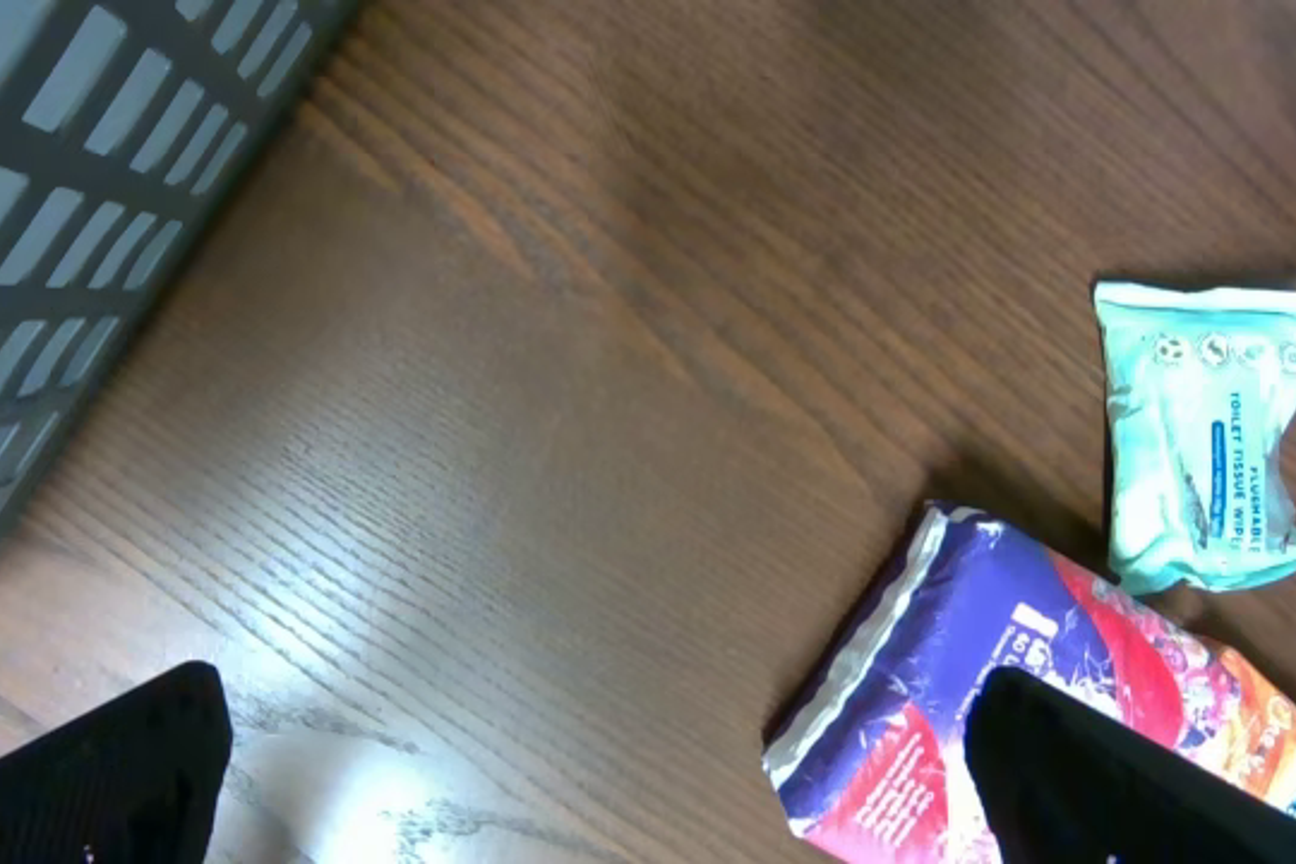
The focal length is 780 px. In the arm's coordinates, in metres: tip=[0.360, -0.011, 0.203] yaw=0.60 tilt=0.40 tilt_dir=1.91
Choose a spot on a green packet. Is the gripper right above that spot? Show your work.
Green packet: at (1215, 349)
Going straight down, the gripper lands at: (534, 482)
Offset right in the image ≈ 0.256 m
Offset up in the image ≈ 0.053 m
Image right, in the arm's axes = (cos(yaw), sin(yaw)) = (cos(0.60), sin(0.60)) = (0.825, 0.565)
Image up, in the arm's axes = (-sin(yaw), cos(yaw)) = (-0.565, 0.825)
Move = offset right × image right + offset up × image up = 0.256 × (0.825, 0.565) + 0.053 × (-0.565, 0.825) = (0.181, 0.188) m
Target = tip + move = (0.360, -0.011) + (0.181, 0.188) = (0.541, 0.177) m
Length of the move = √(0.181² + 0.188²) = 0.261 m
Lined up (within 0.02 m)? 0.261 ≥ 0.02, so no
